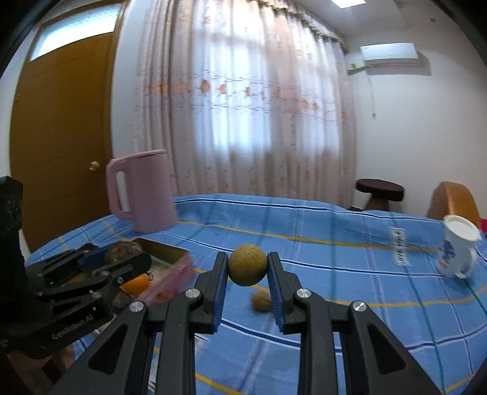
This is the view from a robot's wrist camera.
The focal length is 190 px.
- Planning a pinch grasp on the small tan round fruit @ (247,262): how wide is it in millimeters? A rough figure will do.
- ~27 mm
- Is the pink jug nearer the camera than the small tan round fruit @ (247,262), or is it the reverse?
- the small tan round fruit
